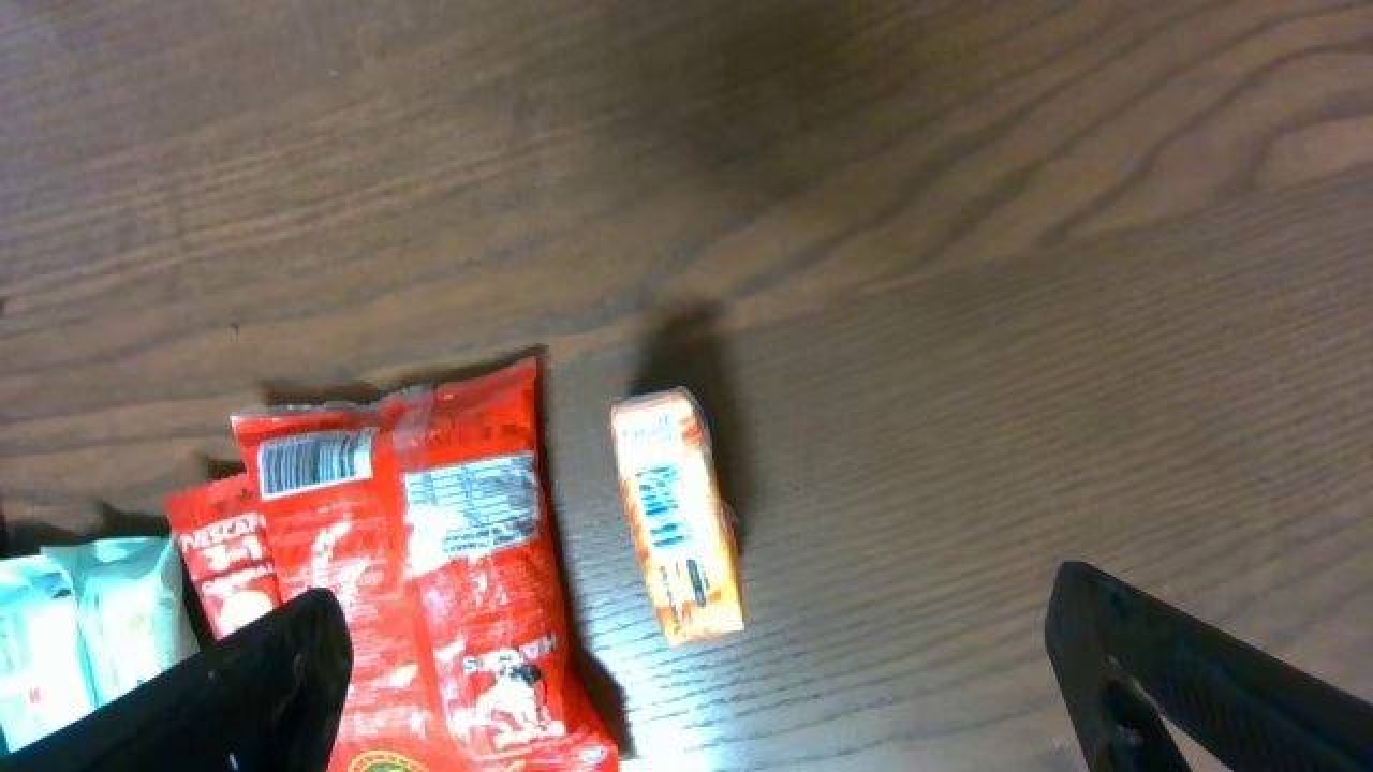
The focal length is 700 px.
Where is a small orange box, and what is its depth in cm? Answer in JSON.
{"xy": [674, 507], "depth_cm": 20.8}
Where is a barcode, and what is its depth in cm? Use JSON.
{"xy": [307, 462], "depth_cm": 23.7}
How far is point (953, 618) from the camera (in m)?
0.256
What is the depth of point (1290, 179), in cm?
24.8
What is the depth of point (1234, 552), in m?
0.251
